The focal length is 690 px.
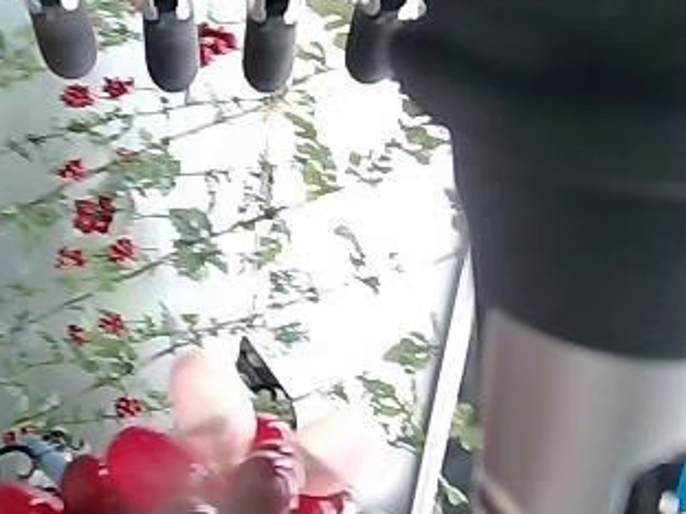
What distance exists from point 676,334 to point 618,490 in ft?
0.064

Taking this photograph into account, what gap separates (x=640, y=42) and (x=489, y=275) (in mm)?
26

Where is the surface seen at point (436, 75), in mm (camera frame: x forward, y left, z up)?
(69, -9, 17)

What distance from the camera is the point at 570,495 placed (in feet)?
0.256

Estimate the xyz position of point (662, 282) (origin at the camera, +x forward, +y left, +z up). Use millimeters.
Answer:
(65, -28, -2)

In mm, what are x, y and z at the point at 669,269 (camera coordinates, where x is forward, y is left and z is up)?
(65, -28, -1)

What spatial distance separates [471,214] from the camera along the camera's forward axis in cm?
7.4

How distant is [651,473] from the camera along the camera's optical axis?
7.5cm

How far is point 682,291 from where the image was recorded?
66 millimetres

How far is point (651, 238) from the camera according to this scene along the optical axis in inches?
2.52

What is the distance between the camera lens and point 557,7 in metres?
0.059

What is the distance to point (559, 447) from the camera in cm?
7.6

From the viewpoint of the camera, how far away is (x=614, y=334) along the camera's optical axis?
69mm

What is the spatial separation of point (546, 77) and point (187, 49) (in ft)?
0.474

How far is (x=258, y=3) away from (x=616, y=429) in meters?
0.134

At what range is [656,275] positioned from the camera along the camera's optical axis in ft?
0.215
